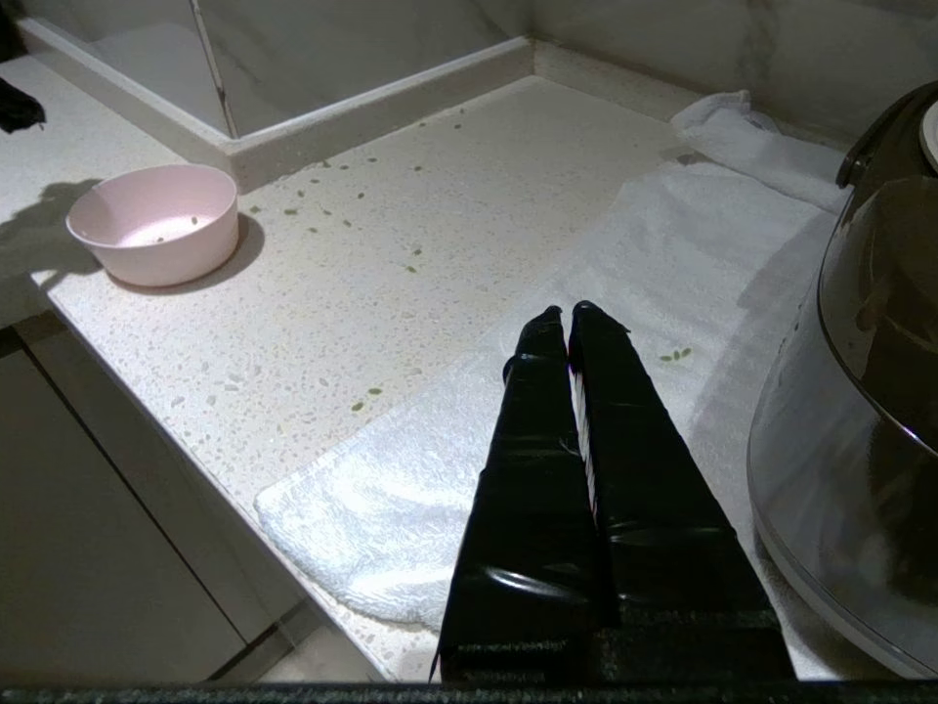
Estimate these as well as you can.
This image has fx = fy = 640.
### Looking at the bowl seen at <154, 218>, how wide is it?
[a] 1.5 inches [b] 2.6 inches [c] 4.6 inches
c

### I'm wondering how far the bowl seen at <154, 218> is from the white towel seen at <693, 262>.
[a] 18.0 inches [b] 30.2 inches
a

